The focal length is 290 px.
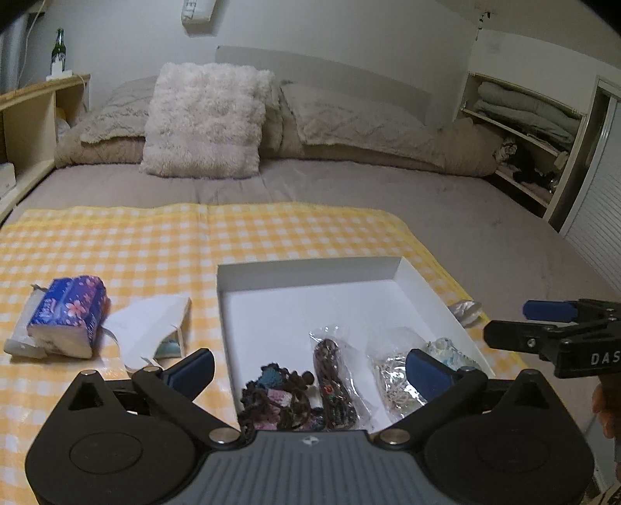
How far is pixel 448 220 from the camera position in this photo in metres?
0.79

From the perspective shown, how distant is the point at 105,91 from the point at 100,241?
92.3cm

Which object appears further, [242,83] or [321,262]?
[242,83]

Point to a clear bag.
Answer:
(334, 381)

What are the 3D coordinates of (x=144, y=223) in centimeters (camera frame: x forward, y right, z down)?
(51.2, -33.5, -12.2)

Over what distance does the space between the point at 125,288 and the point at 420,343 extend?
1.471ft

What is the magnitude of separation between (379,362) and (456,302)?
8.68 inches

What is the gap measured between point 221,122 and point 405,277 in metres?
0.62

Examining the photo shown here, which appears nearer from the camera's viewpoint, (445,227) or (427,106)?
(445,227)

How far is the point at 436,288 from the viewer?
526mm

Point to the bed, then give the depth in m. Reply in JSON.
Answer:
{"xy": [349, 194], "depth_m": 0.790}

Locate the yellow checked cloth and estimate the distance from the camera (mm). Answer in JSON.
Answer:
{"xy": [117, 241], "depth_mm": 453}

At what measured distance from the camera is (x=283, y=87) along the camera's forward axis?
1016 millimetres

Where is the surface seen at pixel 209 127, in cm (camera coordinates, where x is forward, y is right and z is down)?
(66.6, -27.1, -42.1)

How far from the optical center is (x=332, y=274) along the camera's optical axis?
1.523 feet

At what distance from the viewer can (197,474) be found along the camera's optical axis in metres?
0.05

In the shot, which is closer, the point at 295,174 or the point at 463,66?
the point at 295,174

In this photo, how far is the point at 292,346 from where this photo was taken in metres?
0.36

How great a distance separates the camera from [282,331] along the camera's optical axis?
38.0cm

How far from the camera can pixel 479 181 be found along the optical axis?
1256 millimetres
